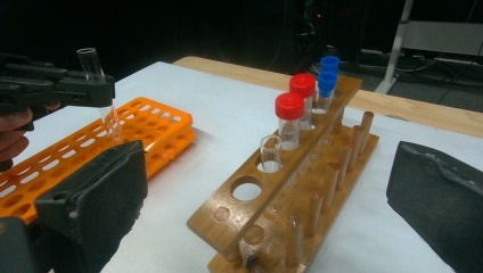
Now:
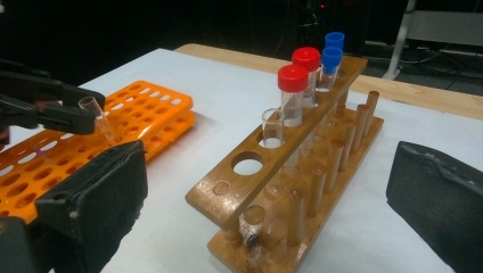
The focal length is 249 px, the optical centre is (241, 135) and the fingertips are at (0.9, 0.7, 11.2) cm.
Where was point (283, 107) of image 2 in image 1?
[280, 132]
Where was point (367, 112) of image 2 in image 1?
[362, 132]
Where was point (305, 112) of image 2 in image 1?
[302, 134]
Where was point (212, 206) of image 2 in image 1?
[213, 232]
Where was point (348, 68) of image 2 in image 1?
[343, 89]
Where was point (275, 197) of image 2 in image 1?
[273, 216]
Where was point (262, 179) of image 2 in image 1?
[261, 204]
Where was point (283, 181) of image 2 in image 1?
[281, 200]
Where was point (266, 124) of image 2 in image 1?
[264, 150]
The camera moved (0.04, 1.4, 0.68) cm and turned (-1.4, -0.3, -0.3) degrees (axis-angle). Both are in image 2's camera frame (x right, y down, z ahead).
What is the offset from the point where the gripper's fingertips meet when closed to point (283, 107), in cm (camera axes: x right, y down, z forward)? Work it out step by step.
Match in image 1: (280, 132)
Lens distortion: small
With the camera's turn undone = (280, 132) rotated by (1.4, 0.3, 0.3) degrees = (281, 126)
Shift in y = 126 - 107 = 19 px
Pixels from centre = 126 - 135 = -9 px
Depth = (focal length × move down - pixels from centre × move ahead) / shift = (249 × 1.4 - (-9) × 0.68) / 19 = (348.6 - (-6.12)) / 19 = 354.72 / 19 = 18.7 cm
Right of the camera = (x - centre x) × depth / focal length = (283 - 241) × 18.7 / 249 = 3.2 cm
Down from the camera = (y - centre y) × depth / focal length = (107 - 135) × 18.7 / 249 = -2.1 cm
Offset = (right, down, depth) - fingertips = (3.2, -2.1, 18.7) - (0.9, 0.7, 11.2) = (2.3, -2.8, 7.5) cm
Between the fingers? no
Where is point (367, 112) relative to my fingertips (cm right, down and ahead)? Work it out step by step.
Match in image 1: (362, 132)
Lens distortion: small
With the camera's turn undone = (362, 132) rotated by (1.4, 0.3, 0.3) degrees = (364, 127)
Shift in y = 127 - 112 = 15 px
Pixels from centre = 127 - 135 = -8 px
Depth = (focal length × move down - pixels from centre × move ahead) / shift = (249 × 1.4 - (-8) × 0.68) / 15 = (348.6 - (-5.44)) / 15 = 354.04 / 15 = 23.6 cm
Right of the camera ≈ 12.1 cm
Down from the camera ≈ -2.3 cm
Offset = (right, down, depth) - fingertips = (12.1, -2.3, 23.6) - (0.9, 0.7, 11.2) = (11.2, -3.0, 12.4) cm
Between the fingers? no
